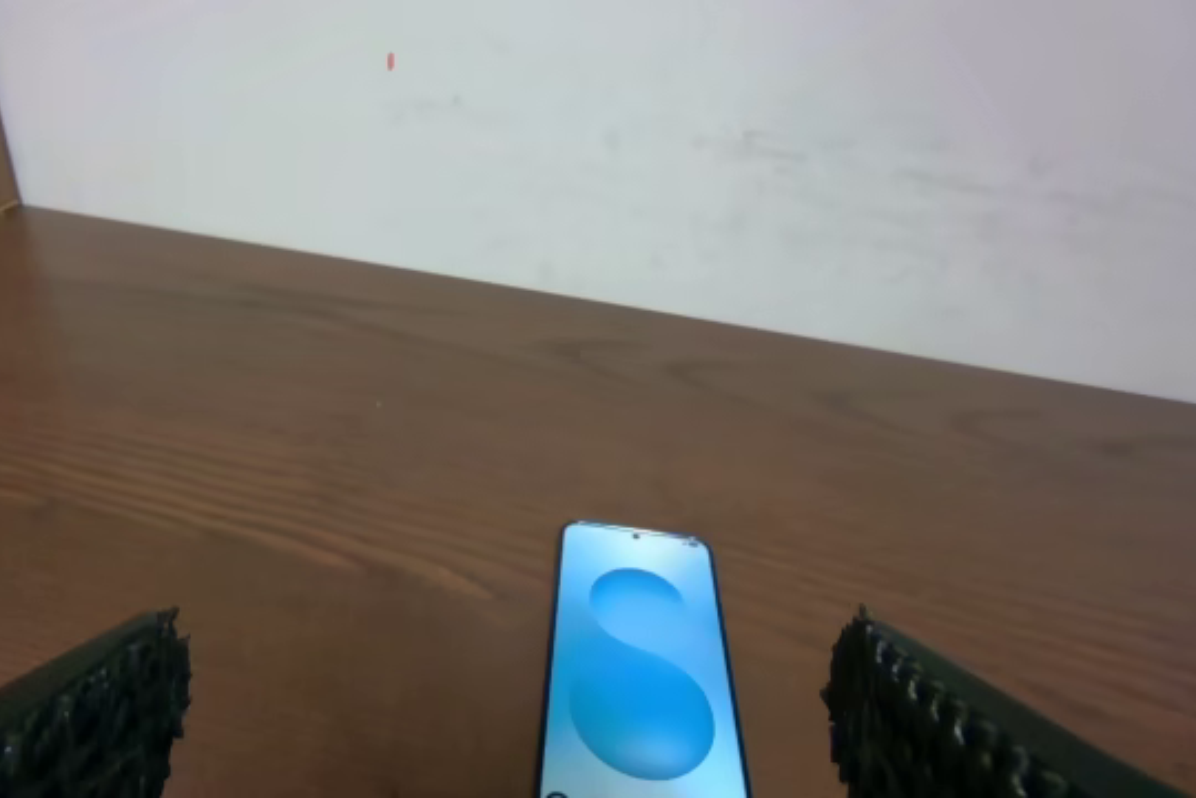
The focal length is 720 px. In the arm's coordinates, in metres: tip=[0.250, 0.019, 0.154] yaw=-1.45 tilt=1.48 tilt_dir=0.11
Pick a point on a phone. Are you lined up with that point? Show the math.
Phone: pixel (638, 732)
Spot straight below the gripper: below the picture
Error right in the picture ≈ 0.065 m
Error up in the picture ≈ 0.099 m
Picture right, in the arm's axes = (cos(yaw), sin(yaw)) = (cos(-1.45), sin(-1.45)) = (0.121, -0.993)
Picture up, in the arm's axes = (-sin(yaw), cos(yaw)) = (0.993, 0.121)
Move = error right · picture right + error up · picture up = 0.065 · (0.121, -0.993) + 0.099 · (0.993, 0.121) = (0.106, -0.053) m
Target = tip + move = (0.250, 0.019) + (0.106, -0.053) = (0.356, -0.034) m
Length of the move = √(0.106² + (-0.053)²) = 0.119 m
Lined up (within 0.02 m)? 0.119 ≥ 0.02, so no
